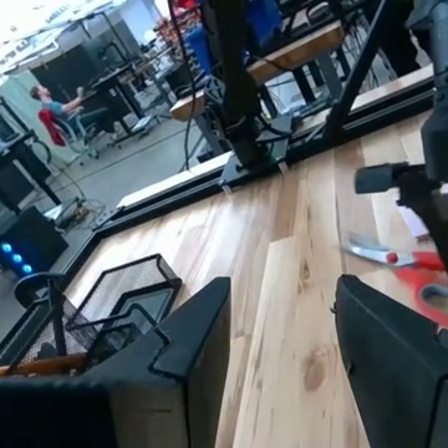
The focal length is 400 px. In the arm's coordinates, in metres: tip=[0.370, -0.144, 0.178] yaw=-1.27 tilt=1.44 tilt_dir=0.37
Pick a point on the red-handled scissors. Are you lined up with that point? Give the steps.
Red-handled scissors: pixel (437, 268)
Spot straight below the gripper: below the image
Gap right in the image ≈ 0.075 m
Gap up in the image ≈ 0.207 m
Image right, in the arm's axes = (cos(yaw), sin(yaw)) = (cos(-1.27), sin(-1.27)) = (0.296, -0.955)
Image up, in the arm's axes = (-sin(yaw), cos(yaw)) = (0.955, 0.296)
Move = gap right × image right + gap up × image up = 0.075 × (0.296, -0.955) + 0.207 × (0.955, 0.296) = (0.220, -0.010) m
Target = tip + move = (0.370, -0.144) + (0.220, -0.010) = (0.590, -0.154) m
Distance to move = √(0.220² + (-0.010)²) = 0.220 m
Lined up (within 0.02 m)? 0.220 ≥ 0.02, so no
